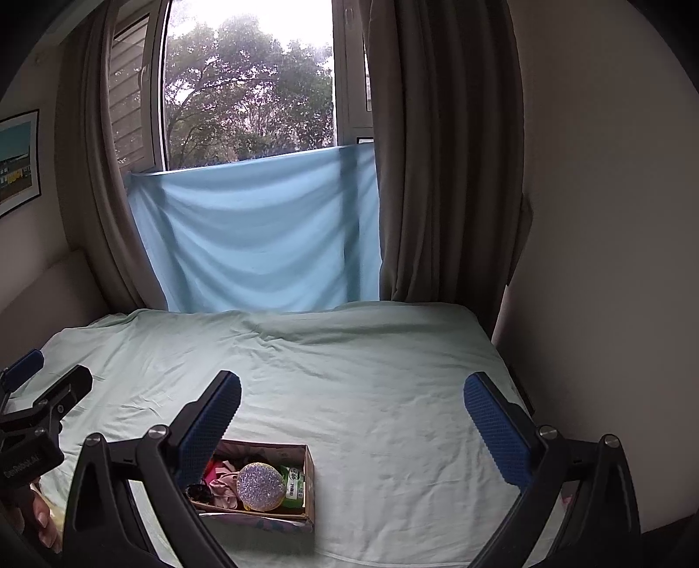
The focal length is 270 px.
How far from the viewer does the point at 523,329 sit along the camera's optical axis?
0.86 metres

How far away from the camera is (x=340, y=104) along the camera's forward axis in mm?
858

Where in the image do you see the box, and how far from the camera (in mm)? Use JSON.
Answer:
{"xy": [309, 476], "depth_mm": 437}

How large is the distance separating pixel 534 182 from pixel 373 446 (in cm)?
95.8

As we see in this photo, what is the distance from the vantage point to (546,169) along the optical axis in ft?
2.04

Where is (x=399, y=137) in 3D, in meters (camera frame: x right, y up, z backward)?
(0.155, 0.501, -0.722)

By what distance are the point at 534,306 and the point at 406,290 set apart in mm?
490

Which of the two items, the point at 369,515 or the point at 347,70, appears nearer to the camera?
the point at 369,515

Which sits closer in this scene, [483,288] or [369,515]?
[369,515]

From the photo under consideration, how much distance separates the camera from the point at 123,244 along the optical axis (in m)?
0.90

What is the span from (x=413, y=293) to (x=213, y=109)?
1.17 meters

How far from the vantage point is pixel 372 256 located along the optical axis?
1.18m

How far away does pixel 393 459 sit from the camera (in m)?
0.54

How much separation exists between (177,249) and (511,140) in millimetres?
1526

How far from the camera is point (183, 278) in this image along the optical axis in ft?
3.94

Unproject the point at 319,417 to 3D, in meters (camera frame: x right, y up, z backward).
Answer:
(-0.080, -0.308, -0.648)

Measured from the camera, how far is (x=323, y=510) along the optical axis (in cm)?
43.3

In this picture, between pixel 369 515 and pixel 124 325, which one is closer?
pixel 369 515
